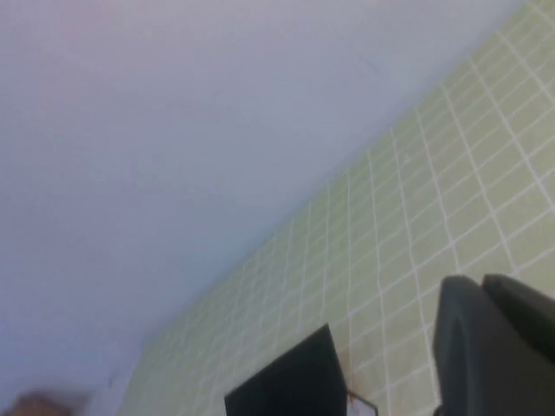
(1) Need the camera-distance difference: pixel (95, 396) minus pixel (221, 117). Report lengths in centimetres. Tell me briefly.
Solution: Estimated 48.8 cm.
(2) Distance of pixel (240, 170) from the lens (centimetres)? Tell me briefly.
Solution: The depth is 91.4 cm.
(3) Between pixel (97, 372) and pixel (462, 195), what's closest to the camera? Tell me briefly.
Solution: It looks like pixel (462, 195) is nearer.
(4) What's the range from the camera to pixel (215, 237) (centimetres)? Tell me briefly.
Solution: Around 101.4 cm.
(5) Straight-line distance, pixel (462, 195) to pixel (95, 396) (centimetres)? Tell me briefly.
Solution: I get 110.5 cm.
(6) Measure the straight-line distance from pixel (97, 372) to pixel (110, 96). Report lengths in centimetres. Tell me briefly.
Solution: My estimate is 73.9 cm.
(7) Is pixel (110, 96) less than 200 cm out from the lens?
Solution: yes
